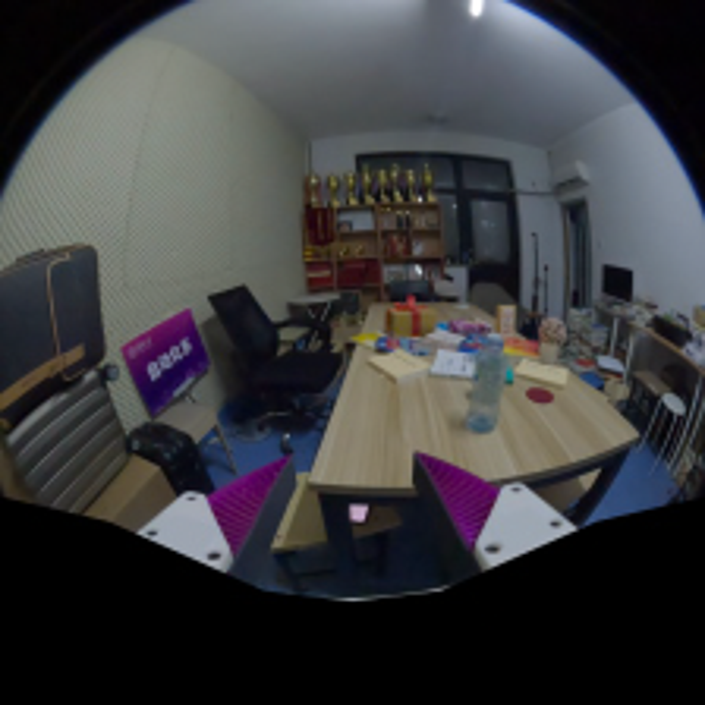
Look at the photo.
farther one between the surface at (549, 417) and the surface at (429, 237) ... the surface at (429, 237)
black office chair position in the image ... (272, 347)
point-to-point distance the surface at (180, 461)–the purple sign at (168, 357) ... 0.72 m
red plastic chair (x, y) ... red plastic chair not visible
